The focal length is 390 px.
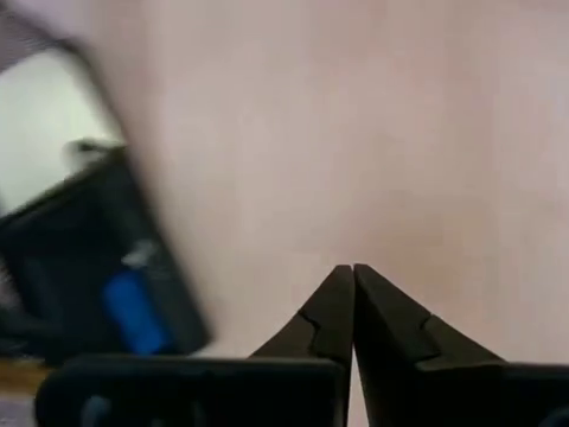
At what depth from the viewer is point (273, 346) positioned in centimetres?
6.2

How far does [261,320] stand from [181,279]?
0.167ft

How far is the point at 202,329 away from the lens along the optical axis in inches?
8.67

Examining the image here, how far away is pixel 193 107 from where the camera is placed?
0.766ft

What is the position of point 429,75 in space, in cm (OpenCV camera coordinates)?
(8.1, -7.7, 20.8)

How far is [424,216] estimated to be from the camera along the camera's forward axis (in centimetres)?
20.5

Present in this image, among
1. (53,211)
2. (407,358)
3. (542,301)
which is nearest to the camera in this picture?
(407,358)

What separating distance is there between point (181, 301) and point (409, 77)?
17.8 cm

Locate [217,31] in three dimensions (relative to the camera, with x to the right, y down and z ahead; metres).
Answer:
(-0.039, -0.108, 0.233)

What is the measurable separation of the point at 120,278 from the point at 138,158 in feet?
0.236

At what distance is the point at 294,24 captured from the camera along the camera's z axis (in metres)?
0.224

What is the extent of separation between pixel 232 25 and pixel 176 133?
7.2cm

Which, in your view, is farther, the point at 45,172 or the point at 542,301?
the point at 45,172

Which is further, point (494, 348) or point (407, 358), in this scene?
point (494, 348)

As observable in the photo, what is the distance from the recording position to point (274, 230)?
0.724ft

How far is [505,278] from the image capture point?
0.641 feet

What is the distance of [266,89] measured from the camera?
8.88 inches
